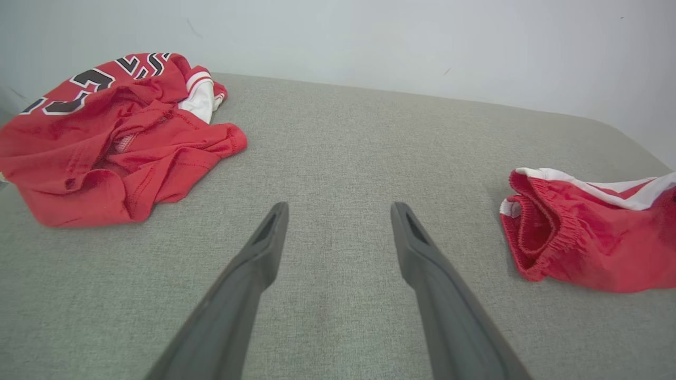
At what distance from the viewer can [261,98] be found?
14.57 inches

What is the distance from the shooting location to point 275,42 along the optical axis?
548 mm

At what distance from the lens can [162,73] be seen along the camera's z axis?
0.985ft

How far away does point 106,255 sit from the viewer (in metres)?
0.196

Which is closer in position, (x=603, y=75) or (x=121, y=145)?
(x=121, y=145)

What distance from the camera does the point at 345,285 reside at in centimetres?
20.7

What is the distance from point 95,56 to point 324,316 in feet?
2.351

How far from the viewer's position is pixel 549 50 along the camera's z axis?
0.599 meters

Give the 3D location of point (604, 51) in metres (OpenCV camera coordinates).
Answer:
(0.663, -0.324, 0.607)

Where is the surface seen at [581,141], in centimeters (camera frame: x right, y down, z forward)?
(42.9, -7.3, 44.2)

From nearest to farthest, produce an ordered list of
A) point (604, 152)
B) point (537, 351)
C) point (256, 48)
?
point (537, 351)
point (604, 152)
point (256, 48)

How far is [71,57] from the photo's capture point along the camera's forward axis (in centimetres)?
53.0

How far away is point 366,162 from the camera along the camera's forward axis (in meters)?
0.294

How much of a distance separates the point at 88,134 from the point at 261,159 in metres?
0.175

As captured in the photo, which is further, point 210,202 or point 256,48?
point 256,48

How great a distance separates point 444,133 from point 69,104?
432 millimetres

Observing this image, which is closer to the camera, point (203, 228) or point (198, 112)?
point (203, 228)

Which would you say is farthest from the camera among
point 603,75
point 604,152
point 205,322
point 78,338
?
point 603,75

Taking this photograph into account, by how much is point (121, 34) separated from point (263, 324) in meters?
0.649

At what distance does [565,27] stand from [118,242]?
878mm

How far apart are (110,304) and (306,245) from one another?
5.69 inches

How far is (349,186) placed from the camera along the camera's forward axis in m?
0.267

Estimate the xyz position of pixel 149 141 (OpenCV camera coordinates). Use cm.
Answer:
(-18.4, -4.0, 25.2)
